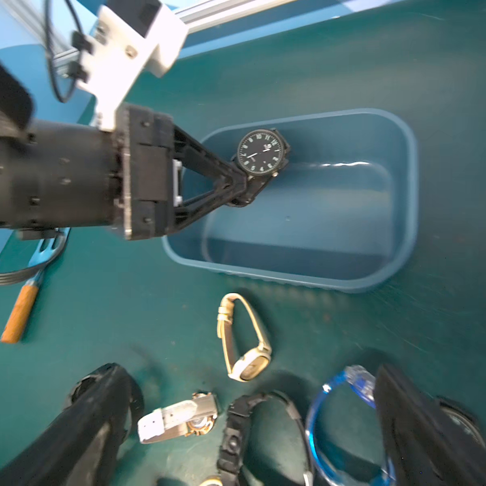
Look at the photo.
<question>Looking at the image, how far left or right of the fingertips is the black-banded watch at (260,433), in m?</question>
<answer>Right by 0.015 m.</answer>
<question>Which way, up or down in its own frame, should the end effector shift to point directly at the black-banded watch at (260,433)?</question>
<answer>Down.</answer>
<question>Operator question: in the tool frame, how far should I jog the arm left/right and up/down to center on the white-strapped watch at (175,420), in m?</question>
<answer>Left by 0.057 m, down by 0.142 m.</answer>
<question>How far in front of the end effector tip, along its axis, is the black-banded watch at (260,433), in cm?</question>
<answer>8.2 cm.</answer>
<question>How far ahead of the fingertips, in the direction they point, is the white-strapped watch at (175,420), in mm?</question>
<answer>75 mm.</answer>
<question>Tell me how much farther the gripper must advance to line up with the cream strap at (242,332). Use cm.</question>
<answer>15.4 cm.</answer>
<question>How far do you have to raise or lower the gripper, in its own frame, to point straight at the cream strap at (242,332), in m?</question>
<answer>Down by 0.129 m.</answer>
